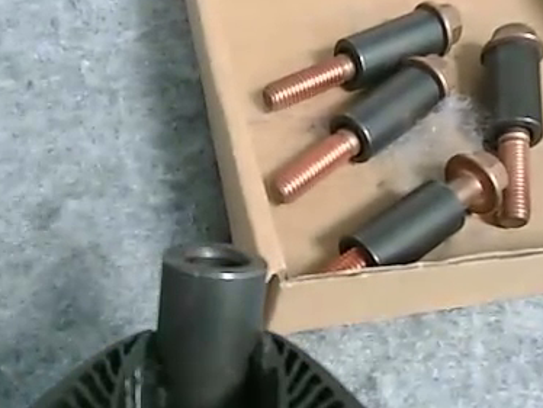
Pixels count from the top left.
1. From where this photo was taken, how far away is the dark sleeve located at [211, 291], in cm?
11.0 cm
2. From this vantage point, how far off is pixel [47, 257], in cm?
18.3 cm
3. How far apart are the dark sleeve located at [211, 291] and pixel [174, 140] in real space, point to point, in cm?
10.8 cm
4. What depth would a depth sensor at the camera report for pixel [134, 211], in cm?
19.4 cm
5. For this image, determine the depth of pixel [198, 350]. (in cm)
11.3 cm
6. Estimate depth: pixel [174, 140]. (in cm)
21.1 cm
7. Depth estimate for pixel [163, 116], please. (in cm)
21.5 cm
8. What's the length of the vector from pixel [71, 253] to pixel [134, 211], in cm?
2.2 cm
